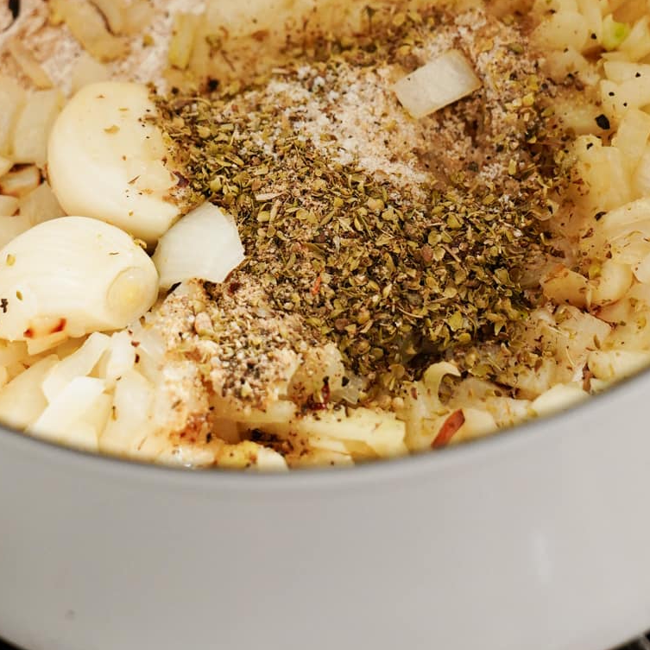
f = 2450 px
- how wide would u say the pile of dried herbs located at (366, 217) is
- around 6.8 cm
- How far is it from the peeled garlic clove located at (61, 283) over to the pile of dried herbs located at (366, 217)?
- around 5.2 cm
